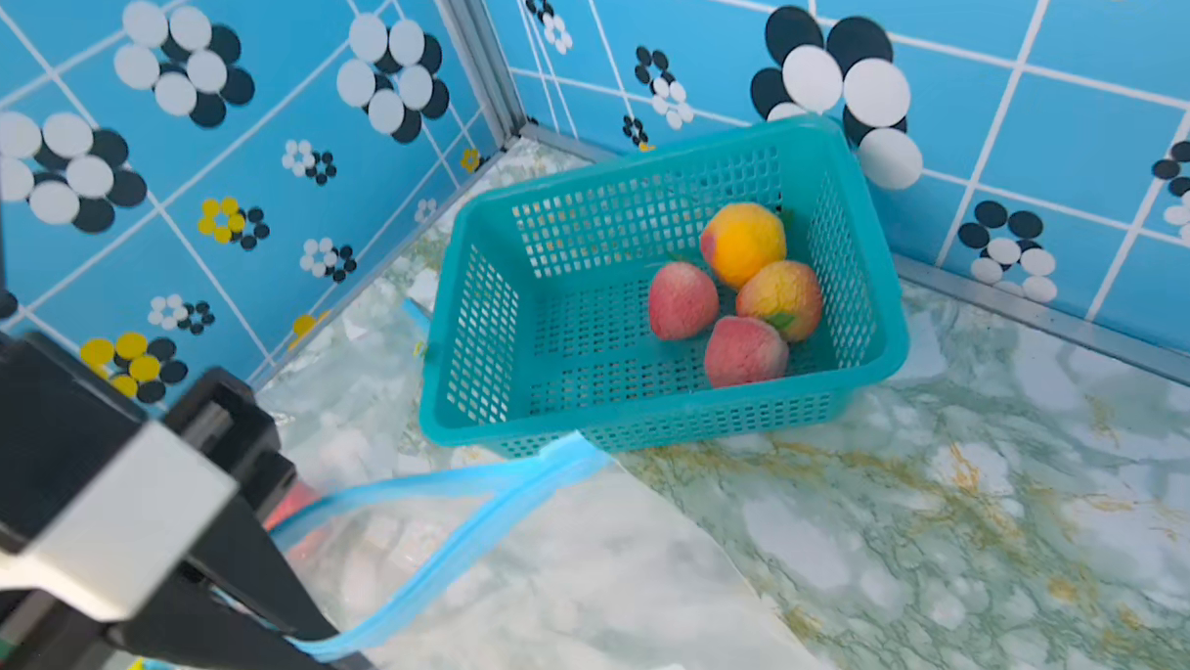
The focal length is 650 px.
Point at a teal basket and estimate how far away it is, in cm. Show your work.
Pixel: (660, 428)
Opposite edges: (431, 329), (892, 258)
Apparent size = sqrt((892 - 431)^2 + (329 - 258)^2) = 466 px
True size: about 34.8 cm
Distance = focal length * true size / apparent size = 650 * 34.8 / 466 = 48.5 cm
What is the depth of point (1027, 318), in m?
0.531
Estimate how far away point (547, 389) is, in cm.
60.5
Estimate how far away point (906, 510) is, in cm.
46.6
